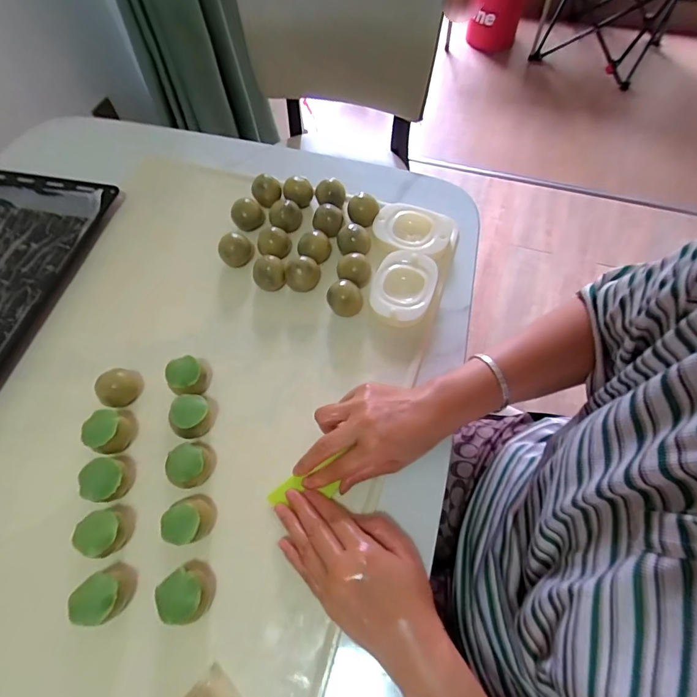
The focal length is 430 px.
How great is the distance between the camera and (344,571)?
338 millimetres

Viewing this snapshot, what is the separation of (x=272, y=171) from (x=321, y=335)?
315 millimetres

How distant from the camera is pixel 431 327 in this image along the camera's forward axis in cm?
49.2

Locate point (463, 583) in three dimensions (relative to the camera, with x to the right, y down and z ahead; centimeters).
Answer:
(13.0, 26.6, 48.1)

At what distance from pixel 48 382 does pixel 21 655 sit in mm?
261

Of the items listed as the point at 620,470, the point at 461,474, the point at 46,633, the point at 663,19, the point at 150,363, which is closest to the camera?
the point at 620,470

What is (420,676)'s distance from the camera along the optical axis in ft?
1.055

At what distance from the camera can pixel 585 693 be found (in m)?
0.272

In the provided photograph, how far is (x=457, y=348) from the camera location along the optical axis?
0.476 m

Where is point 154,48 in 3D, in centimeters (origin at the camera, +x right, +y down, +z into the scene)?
(-53.7, -83.1, 117.9)

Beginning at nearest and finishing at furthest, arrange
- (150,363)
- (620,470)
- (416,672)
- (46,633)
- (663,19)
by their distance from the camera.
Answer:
(620,470) → (416,672) → (46,633) → (150,363) → (663,19)

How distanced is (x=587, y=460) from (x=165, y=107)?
58.52 inches

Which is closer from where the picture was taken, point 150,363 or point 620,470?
point 620,470

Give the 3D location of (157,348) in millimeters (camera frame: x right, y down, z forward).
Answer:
(-222, 0, 495)

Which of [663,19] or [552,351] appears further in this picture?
[663,19]

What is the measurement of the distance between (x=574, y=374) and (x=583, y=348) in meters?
0.029

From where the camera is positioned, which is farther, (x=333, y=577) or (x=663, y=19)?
(x=663, y=19)

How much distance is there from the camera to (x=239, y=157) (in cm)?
63.2

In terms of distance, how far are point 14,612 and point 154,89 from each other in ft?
4.494

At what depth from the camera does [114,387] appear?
44.4cm

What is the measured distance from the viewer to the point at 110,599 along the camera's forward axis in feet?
1.137

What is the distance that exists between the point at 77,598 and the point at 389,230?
483 millimetres

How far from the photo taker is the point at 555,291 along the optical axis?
1.301 metres
